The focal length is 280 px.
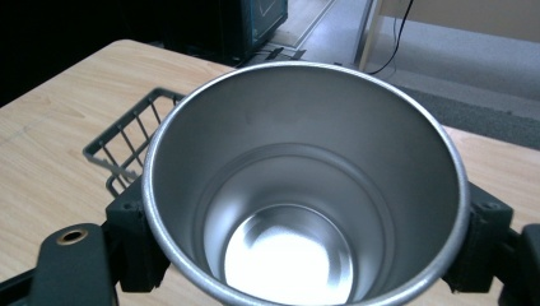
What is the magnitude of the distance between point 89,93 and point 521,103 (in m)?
1.88

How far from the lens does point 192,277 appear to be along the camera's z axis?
50 mm

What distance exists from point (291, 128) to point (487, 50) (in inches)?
89.13

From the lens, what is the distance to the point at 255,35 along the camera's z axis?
1.59 meters

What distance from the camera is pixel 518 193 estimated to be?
0.30 metres

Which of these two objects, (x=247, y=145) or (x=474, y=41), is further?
(x=474, y=41)

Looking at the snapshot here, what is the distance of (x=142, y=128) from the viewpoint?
25.0 cm

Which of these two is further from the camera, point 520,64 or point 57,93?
point 520,64

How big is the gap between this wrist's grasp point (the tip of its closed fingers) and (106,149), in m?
0.18

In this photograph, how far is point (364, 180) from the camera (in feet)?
0.32

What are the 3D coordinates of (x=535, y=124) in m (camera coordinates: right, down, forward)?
(1.283, -0.137, 1.328)

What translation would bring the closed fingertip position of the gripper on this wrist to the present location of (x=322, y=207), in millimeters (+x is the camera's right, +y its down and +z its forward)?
(14, 16, 5)

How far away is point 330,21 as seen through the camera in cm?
207.9

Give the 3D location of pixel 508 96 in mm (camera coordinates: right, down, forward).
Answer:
(1275, -301, 1464)

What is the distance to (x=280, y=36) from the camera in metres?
1.93

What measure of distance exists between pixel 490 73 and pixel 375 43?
677 millimetres

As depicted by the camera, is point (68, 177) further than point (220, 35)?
No

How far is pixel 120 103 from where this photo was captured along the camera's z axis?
0.41 metres

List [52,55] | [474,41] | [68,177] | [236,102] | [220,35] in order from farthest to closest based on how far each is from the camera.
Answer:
1. [474,41]
2. [220,35]
3. [52,55]
4. [68,177]
5. [236,102]

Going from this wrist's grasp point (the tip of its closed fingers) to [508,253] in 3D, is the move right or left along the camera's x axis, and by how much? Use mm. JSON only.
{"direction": "right", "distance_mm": 45}

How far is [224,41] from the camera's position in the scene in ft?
5.00

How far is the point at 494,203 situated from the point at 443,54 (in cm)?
207.8

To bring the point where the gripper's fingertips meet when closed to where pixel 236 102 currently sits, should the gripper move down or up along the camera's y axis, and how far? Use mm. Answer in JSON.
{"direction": "up", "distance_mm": 22}

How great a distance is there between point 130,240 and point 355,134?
0.236 feet

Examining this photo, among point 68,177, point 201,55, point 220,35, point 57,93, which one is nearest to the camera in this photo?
point 68,177

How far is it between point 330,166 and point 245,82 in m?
0.04

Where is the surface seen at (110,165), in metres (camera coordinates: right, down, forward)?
(-0.116, 0.009, 0.200)
